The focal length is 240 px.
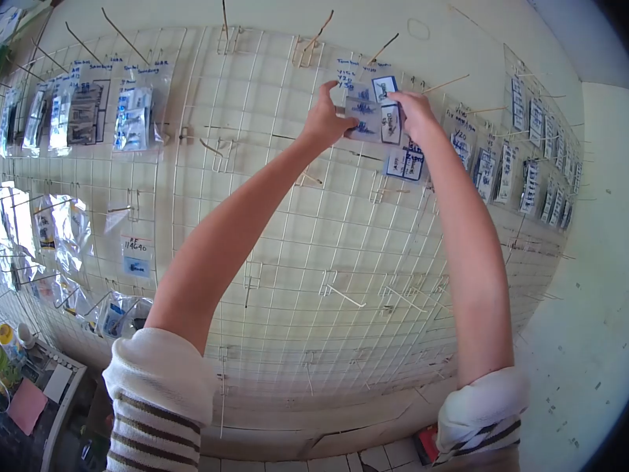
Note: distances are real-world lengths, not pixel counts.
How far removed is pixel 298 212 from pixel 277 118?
7.46 inches

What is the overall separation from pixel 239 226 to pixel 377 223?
376 mm

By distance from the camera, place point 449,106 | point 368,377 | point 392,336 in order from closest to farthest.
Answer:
1. point 449,106
2. point 392,336
3. point 368,377

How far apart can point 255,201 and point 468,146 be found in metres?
0.536

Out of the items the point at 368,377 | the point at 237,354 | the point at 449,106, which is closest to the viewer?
the point at 449,106

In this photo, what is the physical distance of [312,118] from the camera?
288 mm

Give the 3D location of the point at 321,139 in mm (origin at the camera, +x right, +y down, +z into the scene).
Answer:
(9, -117, 279)

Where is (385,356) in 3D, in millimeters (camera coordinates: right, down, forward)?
(254, 424, 752)

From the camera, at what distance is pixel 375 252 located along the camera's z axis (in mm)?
558

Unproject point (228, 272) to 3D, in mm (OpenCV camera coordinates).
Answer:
(-79, 35, 213)

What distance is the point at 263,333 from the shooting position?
23.01 inches

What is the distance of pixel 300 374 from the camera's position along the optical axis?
0.690m

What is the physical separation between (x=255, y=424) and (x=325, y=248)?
0.891m

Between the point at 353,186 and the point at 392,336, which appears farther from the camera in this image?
the point at 392,336

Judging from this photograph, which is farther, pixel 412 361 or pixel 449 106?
pixel 412 361

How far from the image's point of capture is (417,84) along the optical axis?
0.408m

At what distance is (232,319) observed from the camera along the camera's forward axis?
54.2 cm

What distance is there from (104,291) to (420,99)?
2.567 ft

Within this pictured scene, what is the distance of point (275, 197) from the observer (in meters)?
0.252

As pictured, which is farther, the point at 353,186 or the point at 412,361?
the point at 412,361

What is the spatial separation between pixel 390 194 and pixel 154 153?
0.485m

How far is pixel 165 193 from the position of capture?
406mm

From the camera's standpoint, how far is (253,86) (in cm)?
36.5
